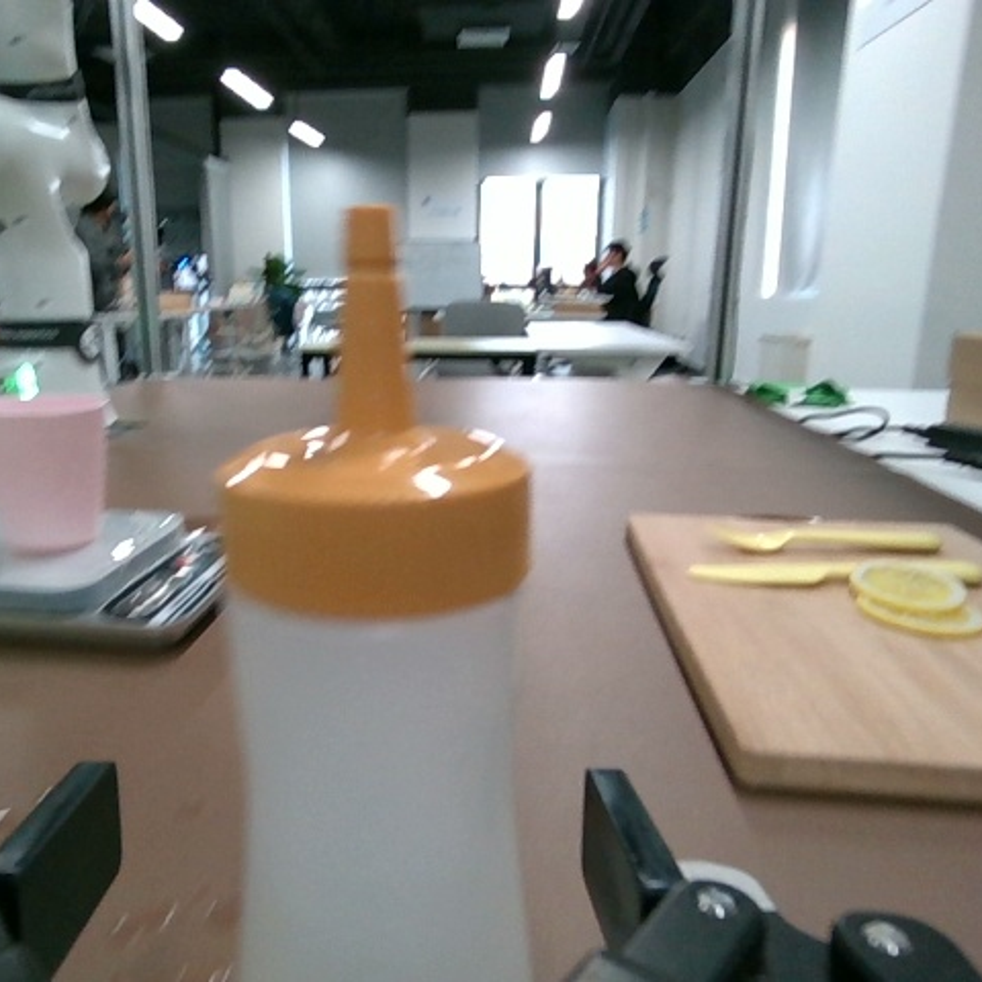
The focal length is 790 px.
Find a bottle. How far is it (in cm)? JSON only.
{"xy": [375, 530], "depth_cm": 11.0}
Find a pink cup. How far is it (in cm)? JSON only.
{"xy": [39, 444], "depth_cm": 43.5}
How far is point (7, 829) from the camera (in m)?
0.284
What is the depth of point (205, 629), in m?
0.450
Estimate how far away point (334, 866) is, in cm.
12.4
